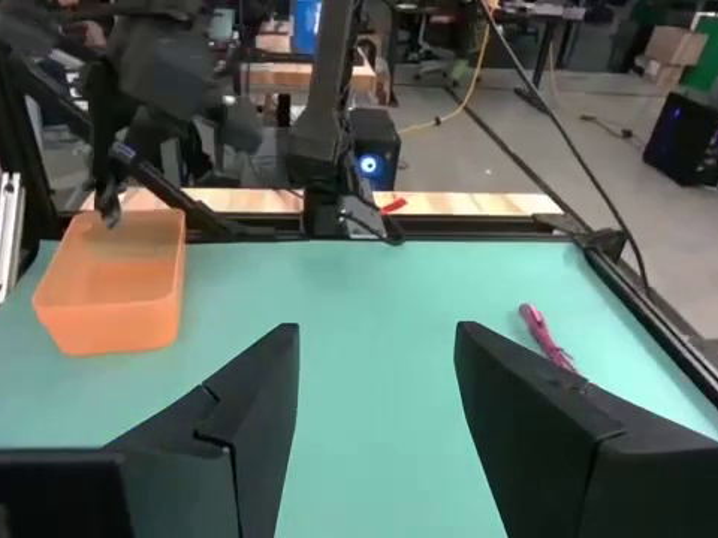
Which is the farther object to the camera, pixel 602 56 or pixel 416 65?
pixel 602 56

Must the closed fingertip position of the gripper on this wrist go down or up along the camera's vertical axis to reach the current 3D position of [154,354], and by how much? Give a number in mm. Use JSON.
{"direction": "down", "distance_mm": 67}

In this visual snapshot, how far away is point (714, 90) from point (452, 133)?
1.564 m

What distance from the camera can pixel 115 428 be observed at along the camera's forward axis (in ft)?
1.320

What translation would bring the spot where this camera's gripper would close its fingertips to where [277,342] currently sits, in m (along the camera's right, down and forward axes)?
(-0.022, -0.004, -0.018)

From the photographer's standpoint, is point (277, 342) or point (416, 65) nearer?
point (277, 342)

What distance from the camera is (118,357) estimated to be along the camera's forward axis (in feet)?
1.518

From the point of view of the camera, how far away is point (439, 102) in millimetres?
3793

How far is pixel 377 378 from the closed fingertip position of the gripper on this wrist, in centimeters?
37.1

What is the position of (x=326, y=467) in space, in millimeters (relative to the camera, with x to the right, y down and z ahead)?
(-26, 159, 390)

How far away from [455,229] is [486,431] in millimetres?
624

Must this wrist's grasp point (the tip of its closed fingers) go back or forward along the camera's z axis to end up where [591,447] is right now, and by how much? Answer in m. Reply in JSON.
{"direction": "back", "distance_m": 0.048}

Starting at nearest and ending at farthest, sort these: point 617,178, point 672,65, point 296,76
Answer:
point 296,76, point 617,178, point 672,65

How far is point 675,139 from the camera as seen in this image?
2924 mm

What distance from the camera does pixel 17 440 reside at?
384 millimetres

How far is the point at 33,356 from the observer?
1.496 ft

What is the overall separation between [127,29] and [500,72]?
4.179 meters

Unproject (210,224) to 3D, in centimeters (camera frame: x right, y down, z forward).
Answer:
(-19.3, -5.7, 62.4)

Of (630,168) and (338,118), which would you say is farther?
(630,168)

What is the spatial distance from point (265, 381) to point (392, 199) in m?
0.668

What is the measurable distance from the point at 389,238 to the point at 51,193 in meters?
0.428

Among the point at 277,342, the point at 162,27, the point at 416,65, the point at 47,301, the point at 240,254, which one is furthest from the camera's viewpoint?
the point at 416,65

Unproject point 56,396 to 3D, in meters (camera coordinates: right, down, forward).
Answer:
(-0.270, 0.114, 0.422)

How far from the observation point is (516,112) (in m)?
3.759

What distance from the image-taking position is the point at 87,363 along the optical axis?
0.455m

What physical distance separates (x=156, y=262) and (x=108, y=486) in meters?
0.600

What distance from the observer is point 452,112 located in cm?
359.5
